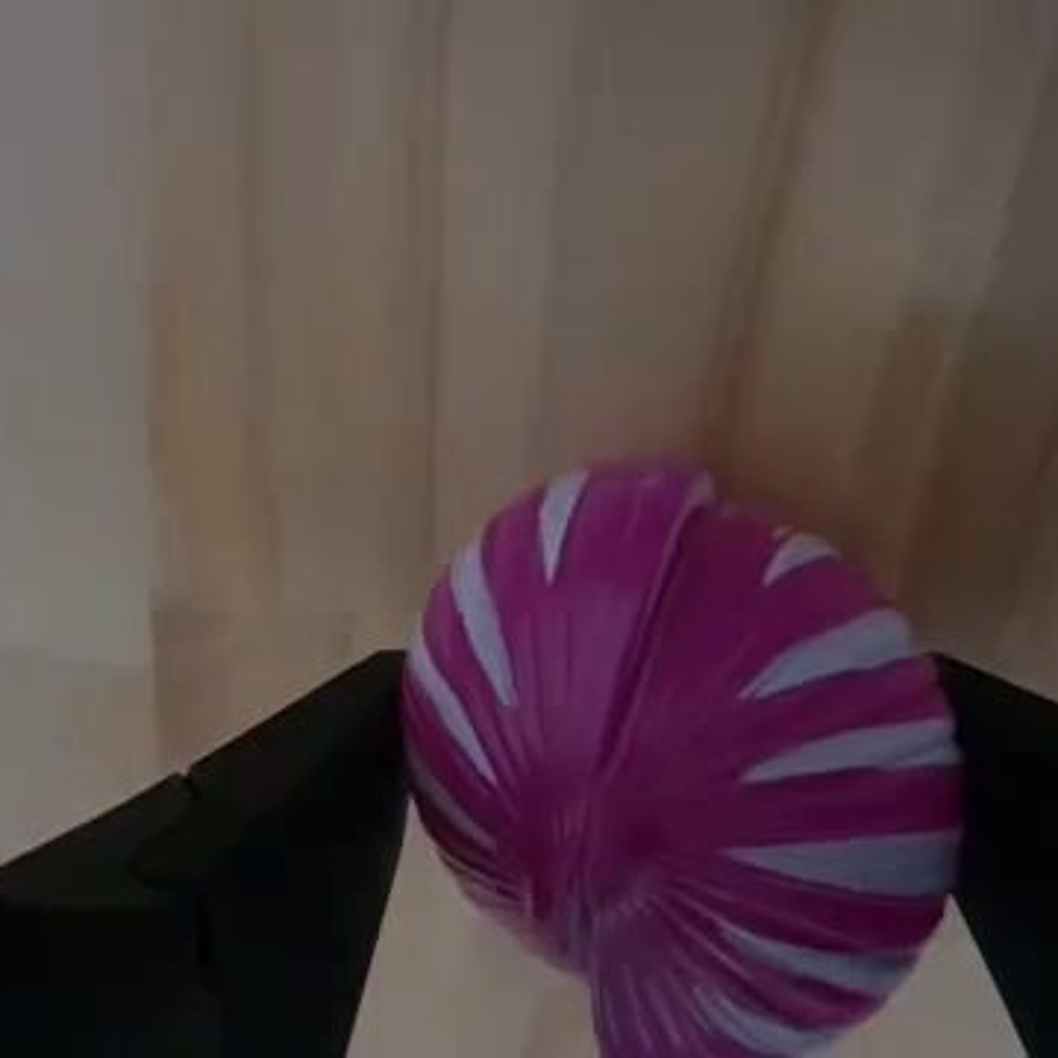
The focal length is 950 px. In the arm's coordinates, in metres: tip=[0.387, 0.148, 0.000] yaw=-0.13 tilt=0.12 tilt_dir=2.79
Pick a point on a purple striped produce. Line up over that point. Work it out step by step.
Purple striped produce: pixel (677, 747)
Going straight down, the gripper lands at: (661, 704)
Error right in the picture ~ 0.002 m
Error up in the picture ~ 0.008 m (measured in the arm's xy plane; from this camera angle, the point appears below the landing spot)
Picture right, in the arm's axes = (cos(yaw), sin(yaw)) = (cos(-0.13), sin(-0.13)) = (0.992, -0.130)
Picture up, in the arm's axes = (-sin(yaw), cos(yaw)) = (0.130, 0.992)
Move = error right * picture right + error up * picture up = 0.002 * (0.992, -0.130) + 0.008 * (0.130, 0.992) = (0.003, 0.008) m
New position = tip + move = (0.387, 0.148) + (0.003, 0.008) = (0.390, 0.156) m
Distance to move = sqrt(0.003**2 + 0.008**2) = 0.009 m
Lined up before moving (within 0.02 m)? 0.009 < 0.02, so yes
